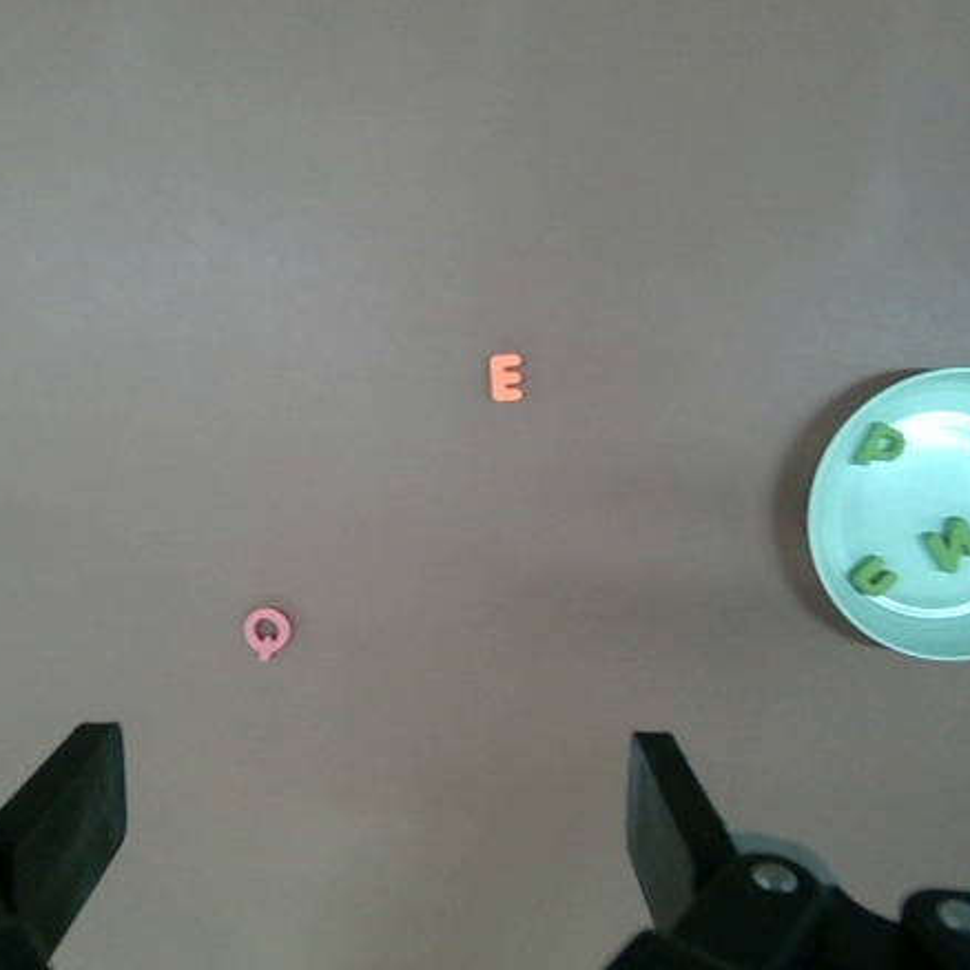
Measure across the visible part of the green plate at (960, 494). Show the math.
Real size ~ 19.8 cm
Edge pixels: (960, 368), (960, 658)
Apparent size = 658 - 368 = 290 px
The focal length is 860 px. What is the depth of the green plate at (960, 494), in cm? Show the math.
Distance from the camera = focal length * real size / apparent size = 860 * 19.8 / 290 = 58.7 cm
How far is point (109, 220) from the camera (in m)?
0.60
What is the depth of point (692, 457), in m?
0.60
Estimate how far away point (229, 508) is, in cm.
61.3
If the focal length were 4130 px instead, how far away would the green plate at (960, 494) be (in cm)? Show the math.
Distance from the camera = focal length * real size / apparent size = 4130 * 19.8 / 290 = 282.0 cm
